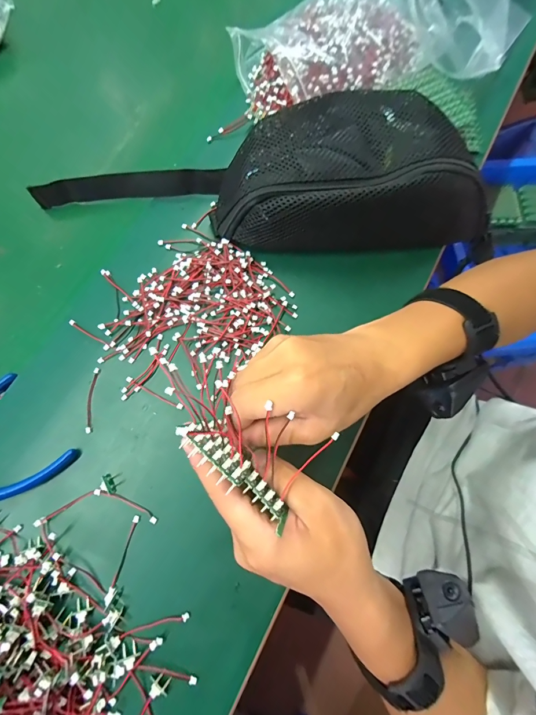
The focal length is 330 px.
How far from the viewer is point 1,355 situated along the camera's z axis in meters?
0.31

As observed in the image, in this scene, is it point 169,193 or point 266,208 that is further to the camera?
point 169,193

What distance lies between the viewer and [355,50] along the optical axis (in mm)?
363

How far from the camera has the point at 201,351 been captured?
12.12 inches

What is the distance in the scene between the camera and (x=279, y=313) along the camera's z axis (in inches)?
12.70

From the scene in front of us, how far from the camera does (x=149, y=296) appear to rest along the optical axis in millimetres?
317

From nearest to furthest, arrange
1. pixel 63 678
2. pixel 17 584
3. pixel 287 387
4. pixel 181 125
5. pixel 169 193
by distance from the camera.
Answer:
1. pixel 287 387
2. pixel 63 678
3. pixel 17 584
4. pixel 169 193
5. pixel 181 125

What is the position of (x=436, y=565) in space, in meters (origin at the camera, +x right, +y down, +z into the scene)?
(0.196, 0.242, 0.385)

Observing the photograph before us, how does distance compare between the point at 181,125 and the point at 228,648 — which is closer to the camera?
the point at 228,648

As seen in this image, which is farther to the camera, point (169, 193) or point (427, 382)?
point (169, 193)

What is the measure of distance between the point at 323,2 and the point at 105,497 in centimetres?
56.7

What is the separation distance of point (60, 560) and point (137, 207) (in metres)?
0.33

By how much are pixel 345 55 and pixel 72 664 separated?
1.946ft

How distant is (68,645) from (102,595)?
0.03 meters

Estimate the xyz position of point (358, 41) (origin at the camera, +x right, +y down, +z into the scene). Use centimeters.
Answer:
(10.1, -35.3, 36.9)

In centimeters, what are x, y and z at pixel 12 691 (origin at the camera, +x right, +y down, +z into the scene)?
(-16.9, 22.1, 21.9)

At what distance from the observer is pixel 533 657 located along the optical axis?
231mm

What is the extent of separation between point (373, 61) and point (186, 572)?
54.9cm

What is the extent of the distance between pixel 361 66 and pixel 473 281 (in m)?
0.29

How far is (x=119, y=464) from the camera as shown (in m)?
0.29

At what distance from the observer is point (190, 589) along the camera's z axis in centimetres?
26.3

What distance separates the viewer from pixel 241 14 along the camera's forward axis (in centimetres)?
89.4

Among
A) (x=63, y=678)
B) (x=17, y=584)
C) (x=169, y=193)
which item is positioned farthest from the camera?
(x=169, y=193)
